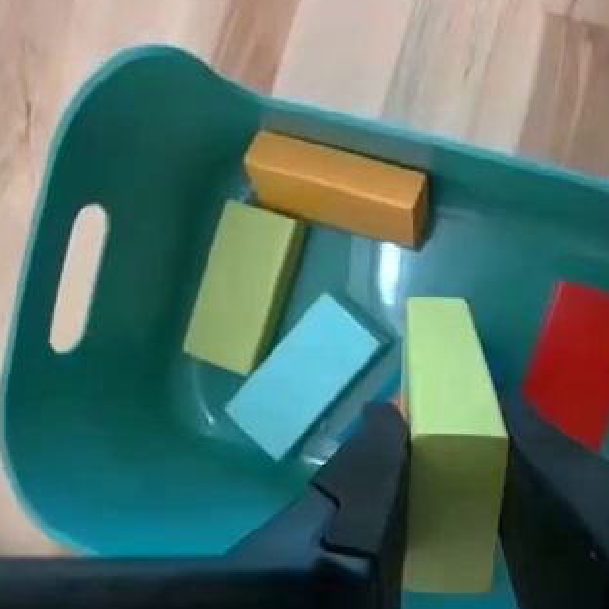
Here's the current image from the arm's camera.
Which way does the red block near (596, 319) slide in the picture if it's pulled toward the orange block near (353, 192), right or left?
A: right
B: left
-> B: left
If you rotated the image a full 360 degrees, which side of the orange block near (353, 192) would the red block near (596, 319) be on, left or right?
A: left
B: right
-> B: right
